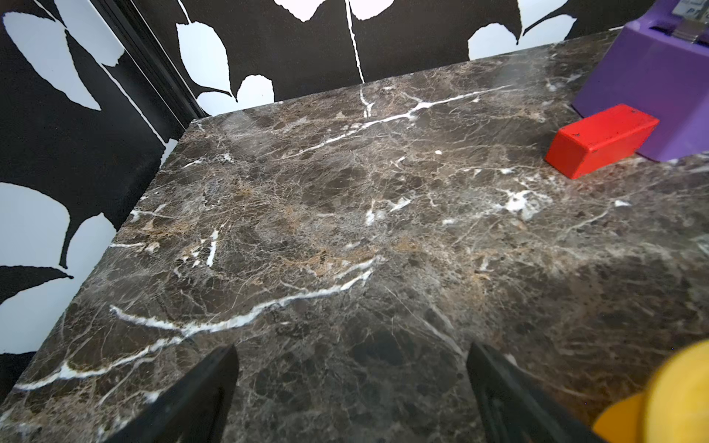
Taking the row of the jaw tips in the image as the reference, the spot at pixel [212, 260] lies above it.
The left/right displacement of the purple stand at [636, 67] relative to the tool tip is 21.9 centimetres right.
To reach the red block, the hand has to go right.
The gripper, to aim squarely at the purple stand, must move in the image up.
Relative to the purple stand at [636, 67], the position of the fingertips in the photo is lower.
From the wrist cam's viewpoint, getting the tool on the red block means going up.
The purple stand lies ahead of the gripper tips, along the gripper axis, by 15.4 centimetres.
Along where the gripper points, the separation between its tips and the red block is 11.9 centimetres.
